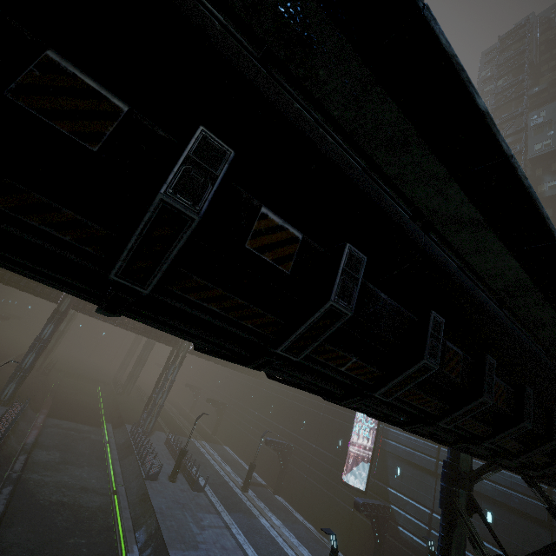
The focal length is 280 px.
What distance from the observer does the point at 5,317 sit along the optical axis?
176 ft

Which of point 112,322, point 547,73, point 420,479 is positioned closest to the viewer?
point 420,479

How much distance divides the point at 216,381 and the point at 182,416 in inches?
313

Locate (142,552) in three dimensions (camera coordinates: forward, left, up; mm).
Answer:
(15977, 7814, -15752)

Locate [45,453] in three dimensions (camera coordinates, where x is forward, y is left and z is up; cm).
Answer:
(2294, 1917, -1452)

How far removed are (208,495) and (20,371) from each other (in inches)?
846

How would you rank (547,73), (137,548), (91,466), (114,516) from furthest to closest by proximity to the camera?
(547,73) > (91,466) > (114,516) > (137,548)

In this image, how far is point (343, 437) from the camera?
88.3 ft

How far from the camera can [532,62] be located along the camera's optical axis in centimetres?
4684

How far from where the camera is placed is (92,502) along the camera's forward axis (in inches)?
750

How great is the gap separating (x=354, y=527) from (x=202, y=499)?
1250 cm

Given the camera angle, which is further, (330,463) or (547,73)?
(547,73)

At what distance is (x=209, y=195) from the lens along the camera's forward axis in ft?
5.30

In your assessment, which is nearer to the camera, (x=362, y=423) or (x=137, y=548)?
(x=137, y=548)

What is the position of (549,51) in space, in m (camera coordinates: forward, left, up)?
(46.62, -45.53, 37.96)

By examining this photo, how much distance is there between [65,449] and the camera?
81.6ft

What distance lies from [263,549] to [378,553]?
27.3 feet

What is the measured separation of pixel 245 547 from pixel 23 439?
68.3 ft

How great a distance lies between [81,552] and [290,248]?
22062 mm

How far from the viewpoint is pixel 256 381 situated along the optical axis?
42250 millimetres

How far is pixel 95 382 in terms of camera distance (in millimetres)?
53125

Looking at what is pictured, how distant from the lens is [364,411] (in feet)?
14.5

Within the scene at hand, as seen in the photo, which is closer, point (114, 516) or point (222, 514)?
point (114, 516)
